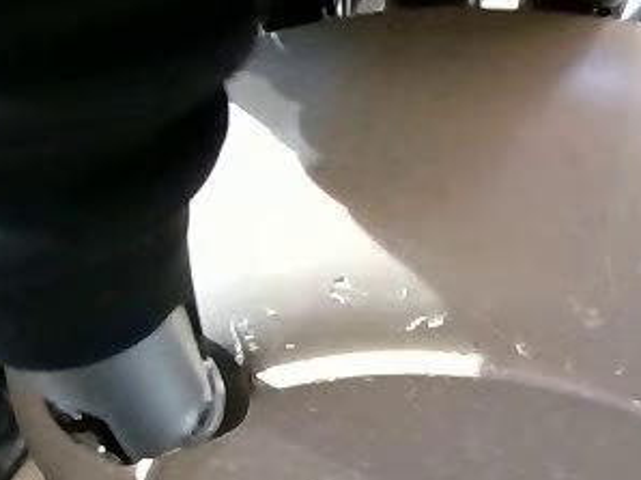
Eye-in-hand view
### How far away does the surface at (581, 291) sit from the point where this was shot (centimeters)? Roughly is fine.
I'd estimate 10 cm.

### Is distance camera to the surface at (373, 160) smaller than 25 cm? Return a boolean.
True

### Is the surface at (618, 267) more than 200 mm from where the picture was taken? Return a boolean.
False

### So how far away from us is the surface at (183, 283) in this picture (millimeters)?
Roughly 82 mm from the viewpoint.

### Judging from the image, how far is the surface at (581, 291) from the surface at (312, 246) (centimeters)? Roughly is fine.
Around 4 cm, point to point.

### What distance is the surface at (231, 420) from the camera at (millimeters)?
Its depth is about 119 mm.

